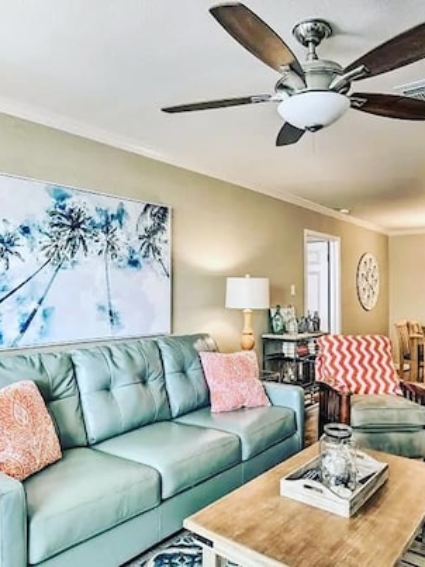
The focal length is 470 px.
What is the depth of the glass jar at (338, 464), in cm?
196.6
